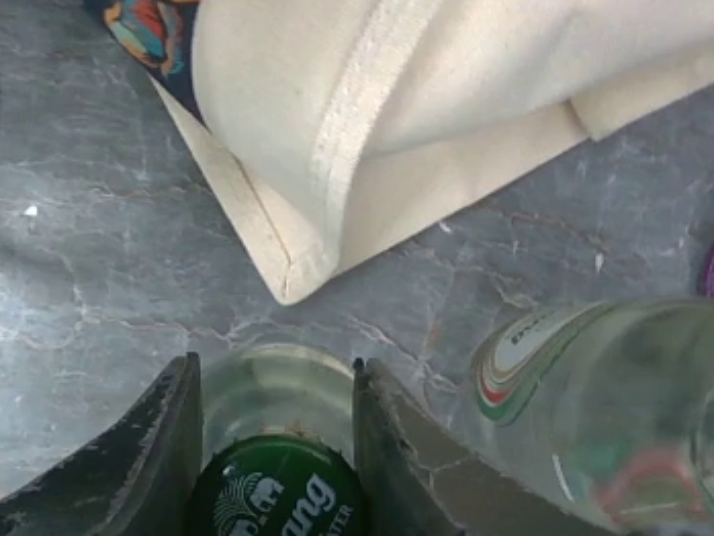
deeper object, pixel (x=33, y=80) vs pixel (x=254, y=532) ... pixel (x=33, y=80)
farthest of pixel (x=82, y=58) and pixel (x=485, y=52) ... pixel (x=82, y=58)
camera-to-pixel (x=457, y=475) distance ... 9.1 centimetres
